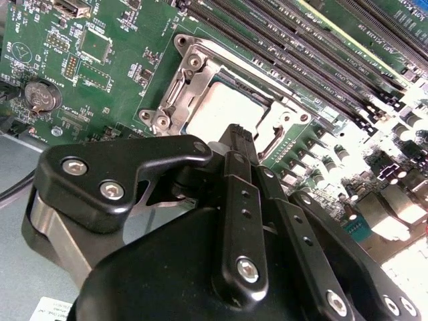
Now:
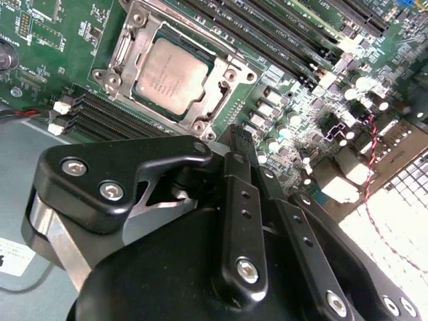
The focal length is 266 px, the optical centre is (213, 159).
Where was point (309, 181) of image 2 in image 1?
[355, 216]
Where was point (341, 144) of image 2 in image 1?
[392, 182]
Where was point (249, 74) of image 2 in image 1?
[303, 115]
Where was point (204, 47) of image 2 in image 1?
[259, 89]
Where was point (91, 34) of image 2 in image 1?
[141, 76]
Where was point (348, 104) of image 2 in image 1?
[400, 143]
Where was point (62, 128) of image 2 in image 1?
hidden
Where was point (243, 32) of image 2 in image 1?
[301, 75]
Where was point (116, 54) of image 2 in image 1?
[168, 96]
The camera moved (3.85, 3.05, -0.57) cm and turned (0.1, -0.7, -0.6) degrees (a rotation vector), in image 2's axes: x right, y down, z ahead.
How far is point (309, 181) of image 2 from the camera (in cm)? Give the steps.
Match in image 1: (355, 216)
Lens distortion: small
With the camera's turn undone = (355, 216) rotated by (-0.1, 0.7, 0.6) degrees = (359, 218)
Shift in x = 359 - 309 = 50 px
Pixels from centre = 359 - 213 = 146 px
Depth = (focal length * move right - pixels from centre * move ahead) / shift = (266 * 3.85 - 146 * (-0.57)) / 50 = (1024.1 - (-83.22)) / 50 = 1107.32 / 50 = 22.1 cm
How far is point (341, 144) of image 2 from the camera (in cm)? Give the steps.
Match in image 1: (392, 182)
Lens distortion: small
With the camera's turn undone = (392, 182) rotated by (-0.1, 0.7, 0.6) degrees = (397, 185)
Shift in x = 397 - 341 = 56 px
Pixels from centre = 397 - 213 = 184 px
Depth = (focal length * move right - pixels from centre * move ahead) / shift = (266 * 3.85 - 184 * (-0.57)) / 56 = (1024.1 - (-104.88)) / 56 = 1128.98 / 56 = 20.2 cm
